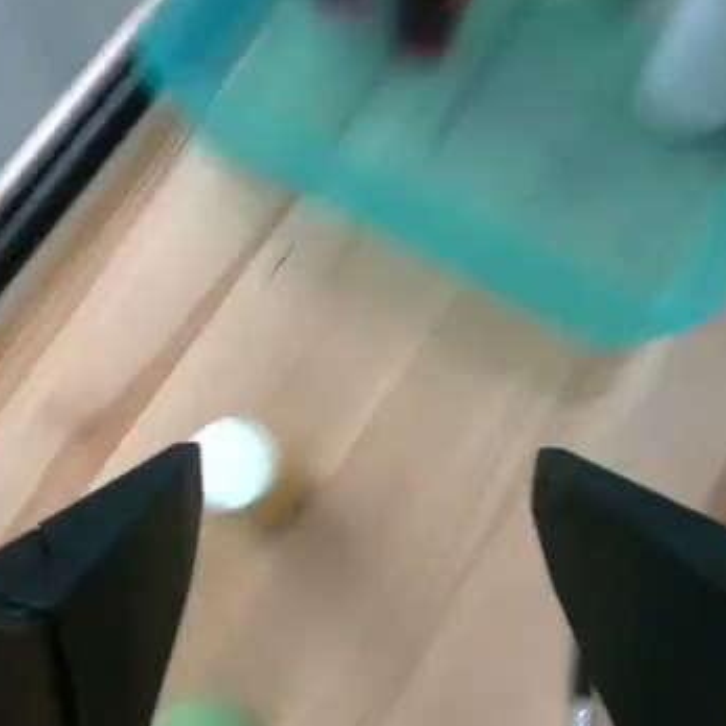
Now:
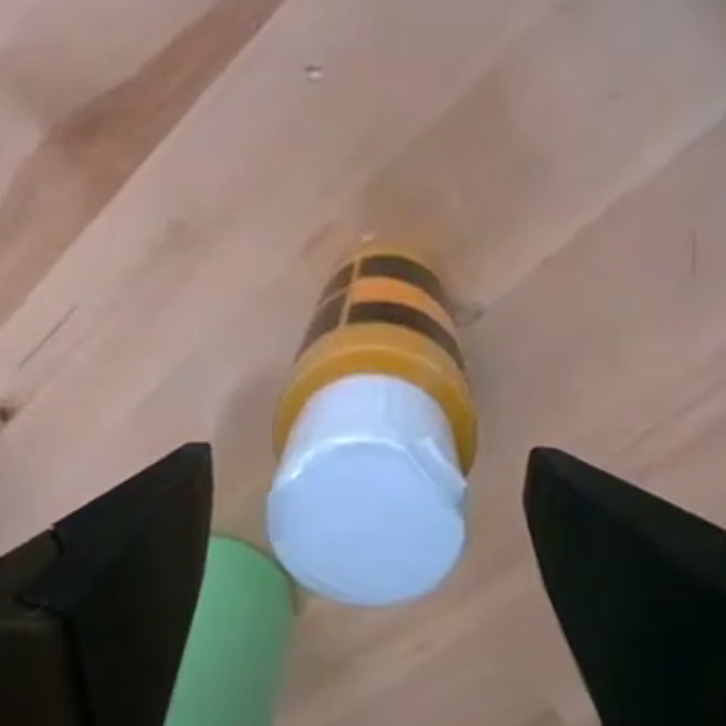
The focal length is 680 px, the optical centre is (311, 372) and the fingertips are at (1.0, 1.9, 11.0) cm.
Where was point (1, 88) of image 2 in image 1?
[44, 417]
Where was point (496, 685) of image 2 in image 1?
out of view
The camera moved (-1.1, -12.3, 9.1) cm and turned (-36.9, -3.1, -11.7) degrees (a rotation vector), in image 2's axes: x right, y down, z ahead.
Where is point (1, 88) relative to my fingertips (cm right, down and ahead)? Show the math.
In image 1: (44, 417)
Lens distortion: small
Without the rotation = (44, 417) rotated by (36.9, 3.1, 11.7) degrees = (81, -133)
Parallax in y = -133 - 88 = -221 px
Pixels from centre = -133 - 372 = -505 px
Depth = (focal length * move down - pixels from centre * move ahead) / parallax = (680 * (-12.3) - (-505) * 9.1) / (-221) = (-8364 - (-4595.5)) / (-221) = -3768.5 / (-221) = 17.1 cm
Right of the camera = (x - centre x) * depth / focal length = (1 - 311) * 17.1 / 680 = -7.8 cm
Down from the camera = (y - centre y) * depth / focal length = (88 - 372) * 17.1 / 680 = -7.1 cm
Offset = (right, down, depth) - fingertips = (-7.8, -7.1, 17.1) - (1.0, 1.9, 11.0) = (-8.8, -9.0, 6.1) cm
Between the fingers? no
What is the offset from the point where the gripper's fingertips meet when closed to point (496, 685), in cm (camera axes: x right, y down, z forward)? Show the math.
In image 1: out of view, so can't triangulate
Depth by eye: about 22.6 cm
Right of the camera = (x - centre x) * depth / focal length = (496 - 311) * 22.6 / 680 = 6.1 cm
Down from the camera = (y - centre y) * depth / focal length = (685 - 372) * 22.6 / 680 = 10.4 cm
Offset = (right, down, depth) - fingertips = (6.1, 10.4, 22.6) - (1.0, 1.9, 11.0) = (5.1, 8.5, 11.6) cm
Between the fingers? no
